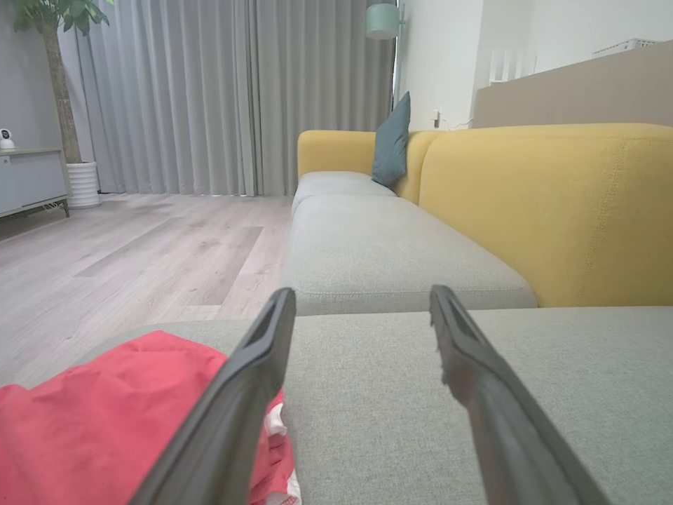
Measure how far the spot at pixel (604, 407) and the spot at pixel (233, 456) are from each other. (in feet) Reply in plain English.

The real-world distance between the spot at pixel (604, 407) and the spot at pixel (233, 456) is approximately 1.3 feet.

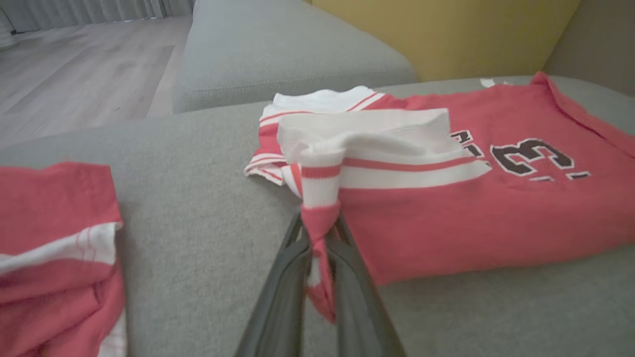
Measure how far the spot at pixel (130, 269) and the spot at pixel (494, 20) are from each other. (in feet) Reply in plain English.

The real-world distance between the spot at pixel (130, 269) and the spot at pixel (494, 20) is approximately 2.3 feet.

